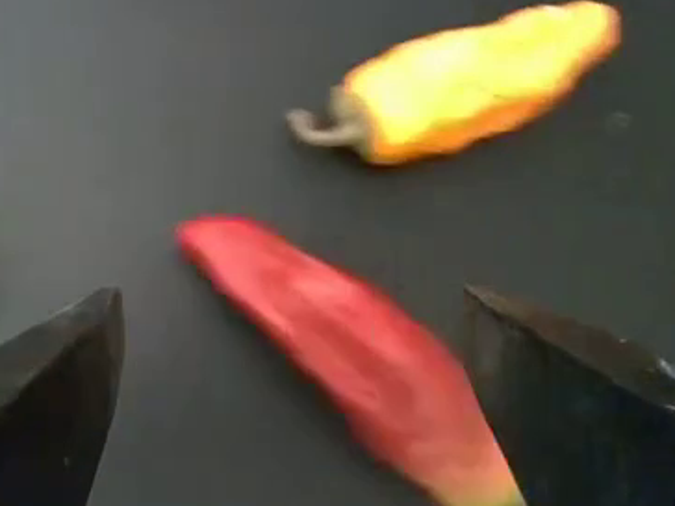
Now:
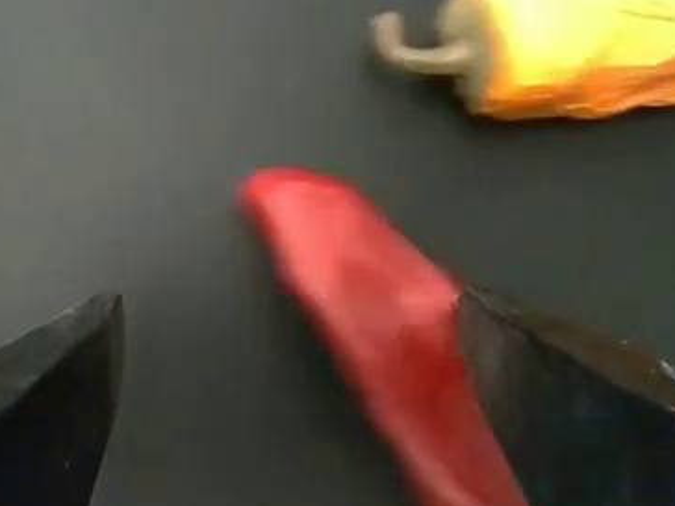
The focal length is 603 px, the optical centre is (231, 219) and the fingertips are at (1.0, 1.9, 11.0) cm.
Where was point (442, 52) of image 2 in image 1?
[339, 130]
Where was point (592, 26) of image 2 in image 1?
[427, 95]
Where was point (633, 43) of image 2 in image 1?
[454, 103]
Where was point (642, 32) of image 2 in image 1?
[458, 95]
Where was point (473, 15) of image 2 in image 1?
[354, 102]
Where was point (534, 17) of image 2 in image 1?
[389, 99]
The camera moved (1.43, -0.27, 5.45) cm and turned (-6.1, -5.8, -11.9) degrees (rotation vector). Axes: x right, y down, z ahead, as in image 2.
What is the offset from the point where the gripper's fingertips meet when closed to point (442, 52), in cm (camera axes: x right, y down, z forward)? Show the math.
In image 1: (339, 130)
Lens distortion: small
Corrected for the turn = (339, 130) rotated by (6.1, 5.8, 11.9) degrees = (430, 92)
Shift in y = 92 - 52 = 40 px
Pixels from centre = 92 - 219 = -127 px
Depth = (focal length * move down - pixels from centre * move ahead) / shift = (603 * (-0.27) - (-127) * 5.45) / 40 = (-162.81 - (-692.15)) / 40 = 529.34 / 40 = 13.2 cm
Right of the camera = (x - centre x) * depth / focal length = (442 - 231) * 13.2 / 603 = 4.6 cm
Down from the camera = (y - centre y) * depth / focal length = (52 - 219) * 13.2 / 603 = -3.7 cm
Offset = (right, down, depth) - fingertips = (4.6, -3.7, 13.2) - (1.0, 1.9, 11.0) = (3.6, -5.6, 2.2) cm
Would closing now pinch that exact spot? no
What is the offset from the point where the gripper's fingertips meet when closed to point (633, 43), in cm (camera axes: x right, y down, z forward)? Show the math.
In image 1: (454, 103)
Lens distortion: small
Corrected for the turn = (454, 103) rotated by (6.1, 5.8, 11.9) degrees = (560, 87)
Shift in x = 560 - 633 = -73 px
Pixels from centre = 560 - 231 = 329 px
Depth = (focal length * move right - pixels from centre * move ahead) / shift = (603 * 1.43 - 329 * 5.45) / (-73) = (862.29 - 1793.05) / (-73) = -930.76 / (-73) = 12.8 cm
Right of the camera ~ 8.7 cm
Down from the camera ~ -3.8 cm
Offset = (right, down, depth) - fingertips = (8.7, -3.8, 12.8) - (1.0, 1.9, 11.0) = (7.7, -5.7, 1.8) cm
Would closing now pinch that exact spot? no
